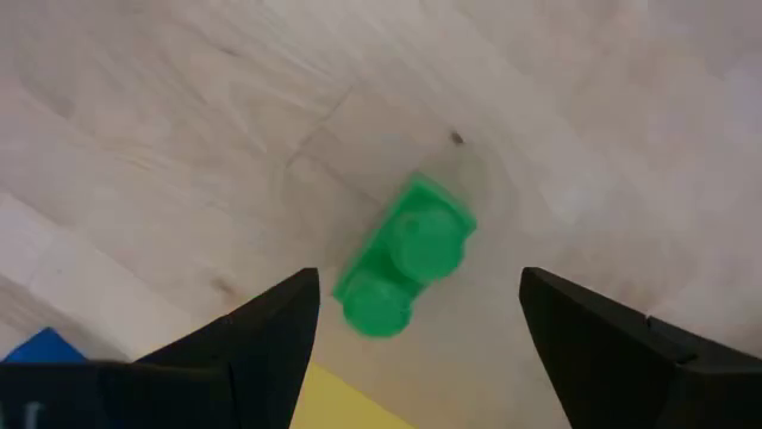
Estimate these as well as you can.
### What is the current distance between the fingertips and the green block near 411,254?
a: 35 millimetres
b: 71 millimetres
a

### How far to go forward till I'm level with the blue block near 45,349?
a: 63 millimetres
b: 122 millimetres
a

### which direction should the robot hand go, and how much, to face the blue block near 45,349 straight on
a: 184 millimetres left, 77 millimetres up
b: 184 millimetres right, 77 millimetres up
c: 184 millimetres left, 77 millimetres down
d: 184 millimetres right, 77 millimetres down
c

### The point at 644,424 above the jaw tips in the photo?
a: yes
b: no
b

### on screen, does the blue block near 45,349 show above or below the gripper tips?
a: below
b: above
a

